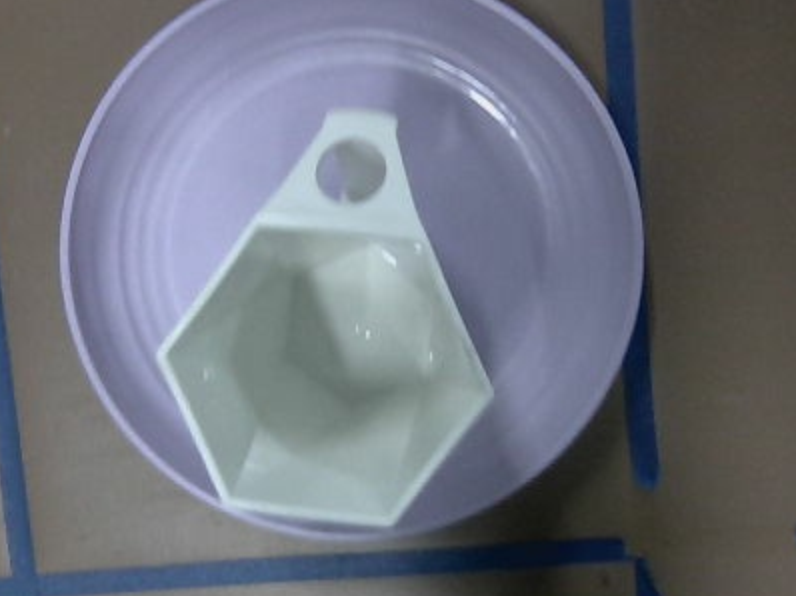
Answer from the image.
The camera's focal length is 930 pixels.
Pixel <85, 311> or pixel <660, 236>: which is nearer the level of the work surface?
Pixel <660, 236>
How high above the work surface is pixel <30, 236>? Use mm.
Approx. 0 mm
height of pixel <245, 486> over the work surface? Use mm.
Approx. 64 mm
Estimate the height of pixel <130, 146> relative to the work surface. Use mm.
Approx. 15 mm
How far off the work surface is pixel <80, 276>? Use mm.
Approx. 22 mm
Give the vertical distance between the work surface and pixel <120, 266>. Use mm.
Approx. 16 mm
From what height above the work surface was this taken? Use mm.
Approx. 357 mm
